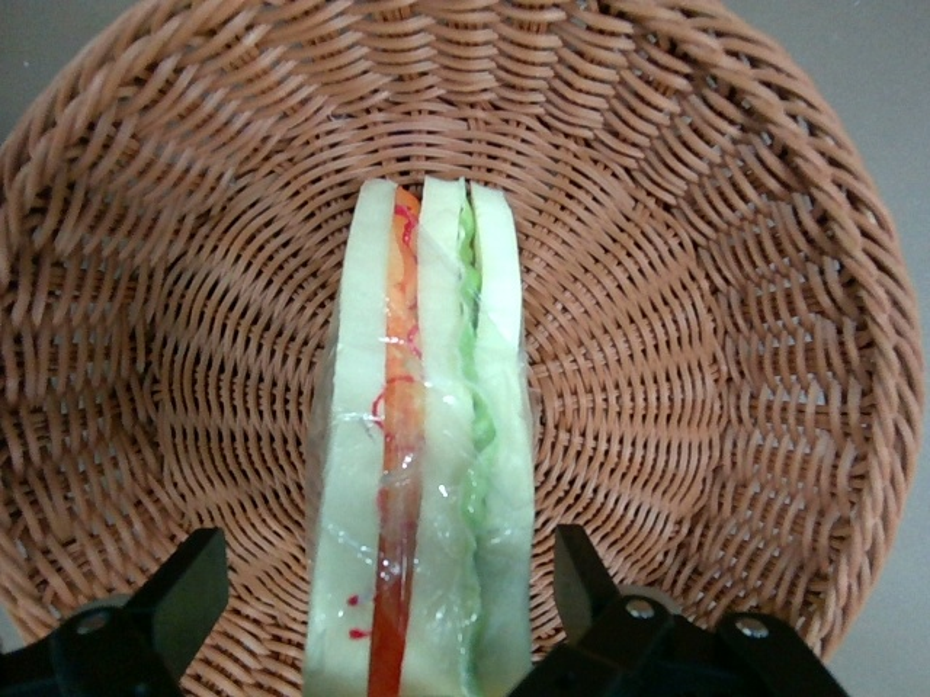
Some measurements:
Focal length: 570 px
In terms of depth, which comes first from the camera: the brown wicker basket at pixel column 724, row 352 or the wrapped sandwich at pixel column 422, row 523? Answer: The wrapped sandwich
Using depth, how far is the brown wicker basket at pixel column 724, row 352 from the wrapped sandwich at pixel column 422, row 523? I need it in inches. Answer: 5.7 inches
